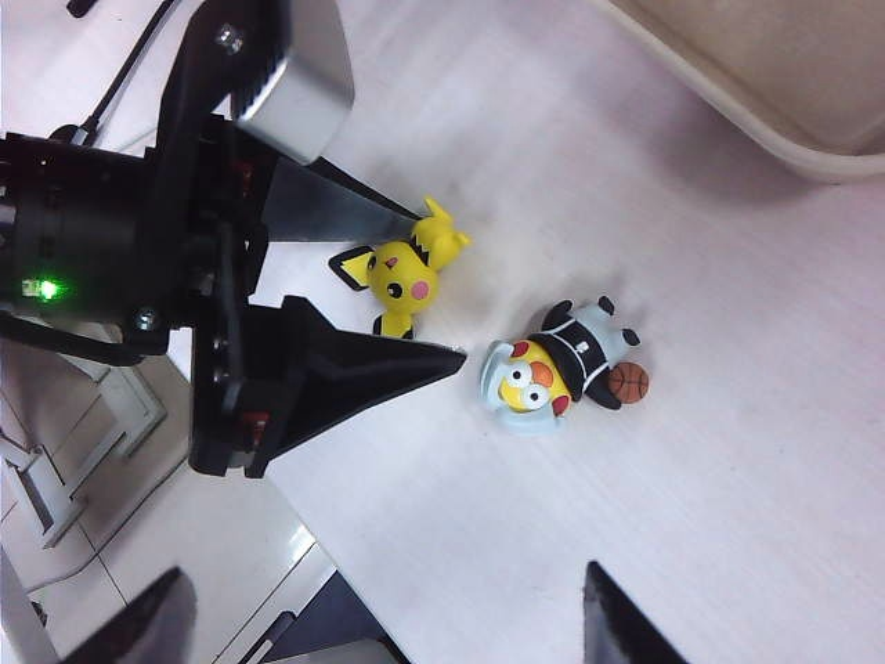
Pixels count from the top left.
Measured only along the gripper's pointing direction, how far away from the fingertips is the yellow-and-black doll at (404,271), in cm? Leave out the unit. 17.5
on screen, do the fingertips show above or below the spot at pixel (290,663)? Above
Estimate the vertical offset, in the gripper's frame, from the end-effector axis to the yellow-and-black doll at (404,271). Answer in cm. down by 3.5
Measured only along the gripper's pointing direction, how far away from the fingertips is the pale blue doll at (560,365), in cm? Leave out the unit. 13.2
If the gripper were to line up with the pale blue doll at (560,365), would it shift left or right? right
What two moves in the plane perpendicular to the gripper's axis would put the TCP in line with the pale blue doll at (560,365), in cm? right by 4.7 / down by 5.2
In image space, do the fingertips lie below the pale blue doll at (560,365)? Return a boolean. True
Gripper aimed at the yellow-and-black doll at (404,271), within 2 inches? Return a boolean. True
